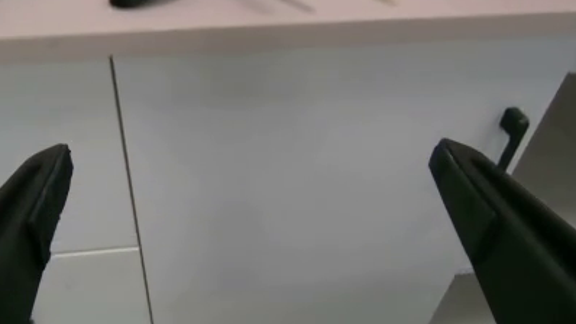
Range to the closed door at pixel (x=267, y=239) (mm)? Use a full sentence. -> The closed door at pixel (x=267, y=239) lies at roughly 496 mm from the camera.
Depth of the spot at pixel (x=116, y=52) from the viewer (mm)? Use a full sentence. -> As far as I can tell, the spot at pixel (x=116, y=52) is 317 mm from the camera.
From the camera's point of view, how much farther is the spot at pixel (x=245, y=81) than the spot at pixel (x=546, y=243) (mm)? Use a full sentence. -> The additional distance from the camera to the spot at pixel (x=245, y=81), beyond the spot at pixel (x=546, y=243), is 268 mm.
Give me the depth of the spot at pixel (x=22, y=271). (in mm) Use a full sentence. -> In camera coordinates, the spot at pixel (x=22, y=271) has a depth of 90 mm.
